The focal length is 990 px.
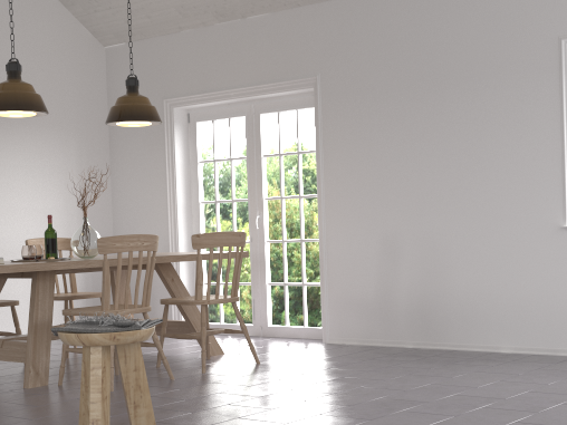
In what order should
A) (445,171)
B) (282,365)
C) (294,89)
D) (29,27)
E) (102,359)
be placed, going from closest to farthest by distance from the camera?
1. (102,359)
2. (282,365)
3. (445,171)
4. (294,89)
5. (29,27)

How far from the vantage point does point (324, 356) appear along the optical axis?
6908 millimetres

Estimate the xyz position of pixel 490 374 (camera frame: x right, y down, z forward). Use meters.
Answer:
(1.23, 0.96, 5.76)

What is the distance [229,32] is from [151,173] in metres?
1.49

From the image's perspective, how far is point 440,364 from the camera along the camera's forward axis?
20.6ft

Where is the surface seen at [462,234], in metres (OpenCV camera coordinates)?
(1.26, 0.16, 6.91)

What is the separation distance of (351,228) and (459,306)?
3.60 feet

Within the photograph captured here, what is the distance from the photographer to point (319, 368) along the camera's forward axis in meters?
6.31

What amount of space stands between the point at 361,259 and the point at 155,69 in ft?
9.02

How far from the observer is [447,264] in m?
7.00

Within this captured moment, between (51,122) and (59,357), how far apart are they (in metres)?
2.34

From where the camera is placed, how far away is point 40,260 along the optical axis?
647cm

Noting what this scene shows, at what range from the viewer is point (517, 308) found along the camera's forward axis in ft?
21.8

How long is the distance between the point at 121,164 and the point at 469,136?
3.64m

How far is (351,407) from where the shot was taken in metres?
4.88

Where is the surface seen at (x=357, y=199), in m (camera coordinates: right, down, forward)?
(0.56, -0.10, 7.50)

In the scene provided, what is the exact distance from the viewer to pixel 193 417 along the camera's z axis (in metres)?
4.80

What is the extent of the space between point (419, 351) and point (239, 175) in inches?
97.7

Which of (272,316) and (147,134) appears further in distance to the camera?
(147,134)

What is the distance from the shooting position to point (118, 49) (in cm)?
922

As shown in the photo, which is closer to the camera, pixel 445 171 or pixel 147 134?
pixel 445 171

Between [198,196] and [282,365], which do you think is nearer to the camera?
[282,365]

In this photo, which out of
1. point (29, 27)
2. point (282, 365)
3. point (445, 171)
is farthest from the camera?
point (29, 27)
